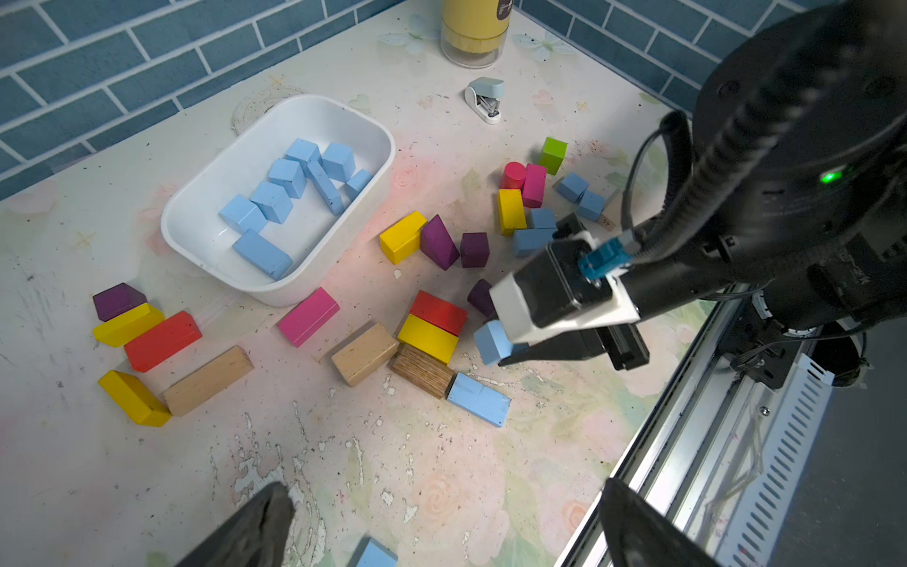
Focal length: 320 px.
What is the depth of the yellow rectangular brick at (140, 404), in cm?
28.6
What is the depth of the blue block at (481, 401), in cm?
31.0
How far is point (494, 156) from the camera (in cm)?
46.6
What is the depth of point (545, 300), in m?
0.145
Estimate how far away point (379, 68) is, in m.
0.518
